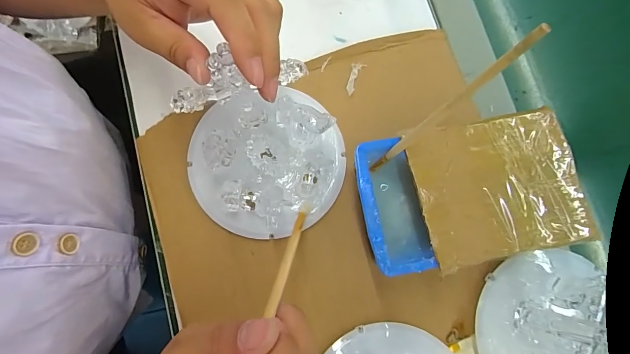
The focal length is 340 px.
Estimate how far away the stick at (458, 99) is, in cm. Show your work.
Endpoints: (369, 170), (548, 24)
Real size ≈ 14.2 cm
Size in the image = sqrt((548 - 369)^2 + (170 - 24)^2) = 231 px
Distance = focal length * real size / size in the image = 340 * 14.2 / 231 = 20.9 cm
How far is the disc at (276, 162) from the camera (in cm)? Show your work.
Endpoints: (187, 162), (346, 162)
Real size ≈ 13.0 cm
Size in the image = 346 - 187 = 159 px
Distance = focal length * real size / size in the image = 340 * 13.0 / 159 = 27.8 cm
